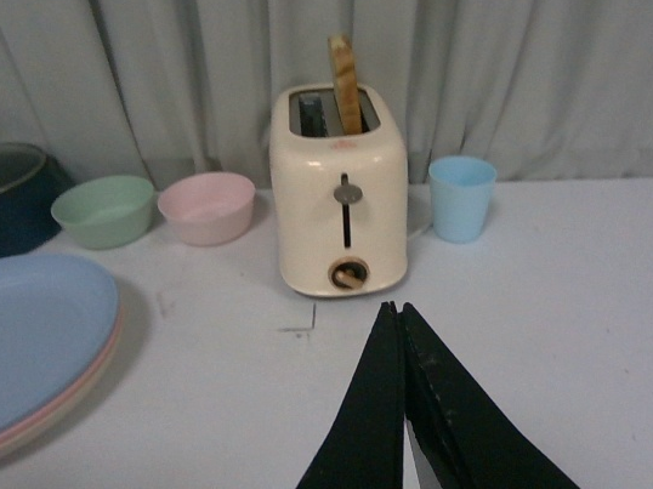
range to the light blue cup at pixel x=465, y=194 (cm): 53.0
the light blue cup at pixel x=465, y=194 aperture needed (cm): 6.4
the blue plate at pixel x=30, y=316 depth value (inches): 18.6
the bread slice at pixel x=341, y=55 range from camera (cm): 46.0
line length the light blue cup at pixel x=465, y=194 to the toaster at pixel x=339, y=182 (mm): 176
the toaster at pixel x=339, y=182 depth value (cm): 42.1
